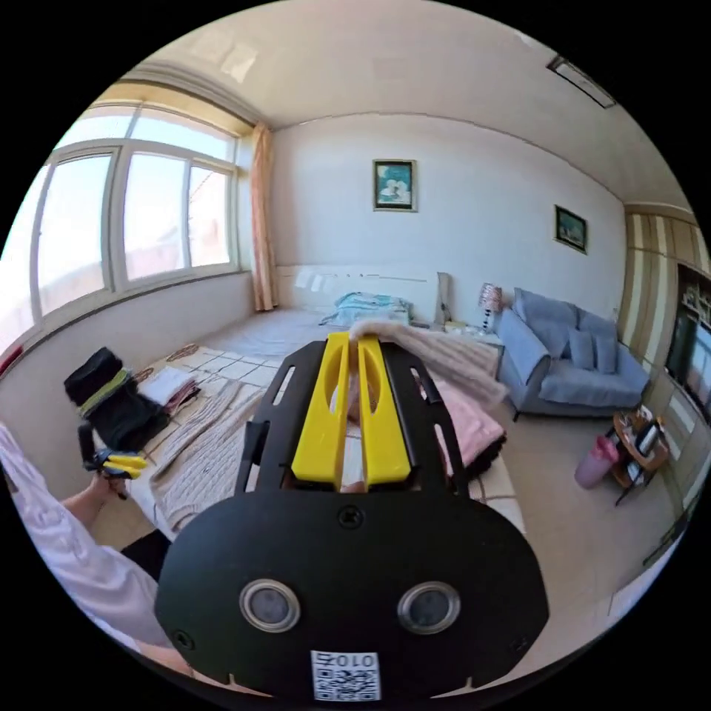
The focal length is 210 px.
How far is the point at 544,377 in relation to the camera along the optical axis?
4.295 ft

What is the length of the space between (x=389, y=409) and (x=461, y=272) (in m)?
2.46

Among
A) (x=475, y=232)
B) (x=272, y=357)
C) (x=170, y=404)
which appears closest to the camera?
(x=170, y=404)

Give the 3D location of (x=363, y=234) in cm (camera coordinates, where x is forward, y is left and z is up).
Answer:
(209.2, -7.0, 145.7)

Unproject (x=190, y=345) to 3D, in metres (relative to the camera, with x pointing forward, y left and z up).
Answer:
(1.466, 1.439, 0.160)

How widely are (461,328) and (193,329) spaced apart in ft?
8.67

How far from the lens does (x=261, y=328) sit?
1865 millimetres

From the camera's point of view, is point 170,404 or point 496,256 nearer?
point 170,404

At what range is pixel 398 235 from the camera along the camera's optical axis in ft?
6.61

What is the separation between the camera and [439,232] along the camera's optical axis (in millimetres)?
1890

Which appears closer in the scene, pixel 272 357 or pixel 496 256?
pixel 272 357

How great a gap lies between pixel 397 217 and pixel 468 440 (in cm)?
230.1

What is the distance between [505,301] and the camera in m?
1.97

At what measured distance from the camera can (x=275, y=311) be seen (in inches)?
93.84

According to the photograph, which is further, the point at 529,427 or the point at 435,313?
the point at 435,313

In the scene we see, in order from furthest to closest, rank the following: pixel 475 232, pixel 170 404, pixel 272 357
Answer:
pixel 475 232 > pixel 272 357 > pixel 170 404

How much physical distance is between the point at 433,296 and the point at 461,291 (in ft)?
1.08

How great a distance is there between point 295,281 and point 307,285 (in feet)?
0.57

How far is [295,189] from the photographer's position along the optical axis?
6.520 feet

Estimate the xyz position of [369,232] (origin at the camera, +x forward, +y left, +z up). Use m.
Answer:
(2.065, -0.144, 1.470)

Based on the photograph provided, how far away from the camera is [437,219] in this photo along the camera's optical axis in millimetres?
1839

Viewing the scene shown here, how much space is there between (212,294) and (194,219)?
3.305 feet

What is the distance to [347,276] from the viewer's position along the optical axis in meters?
2.31
